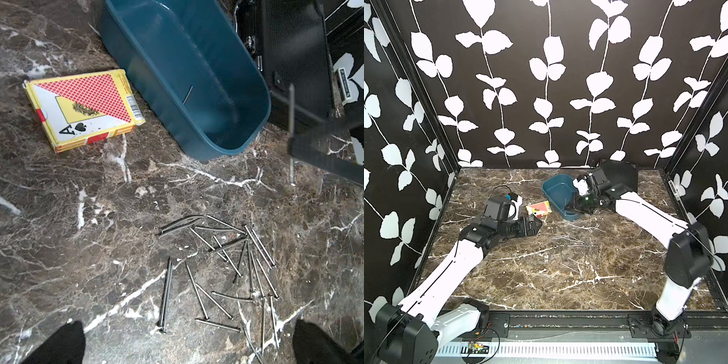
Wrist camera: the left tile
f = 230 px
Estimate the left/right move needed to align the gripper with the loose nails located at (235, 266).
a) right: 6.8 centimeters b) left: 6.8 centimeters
a)
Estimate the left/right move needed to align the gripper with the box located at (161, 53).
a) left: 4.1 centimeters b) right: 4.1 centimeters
a)
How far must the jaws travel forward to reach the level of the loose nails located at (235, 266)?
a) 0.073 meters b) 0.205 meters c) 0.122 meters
b)
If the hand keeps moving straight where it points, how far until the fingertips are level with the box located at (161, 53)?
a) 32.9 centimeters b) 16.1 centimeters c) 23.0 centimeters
a)
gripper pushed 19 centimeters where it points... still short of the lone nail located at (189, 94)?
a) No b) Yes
b)
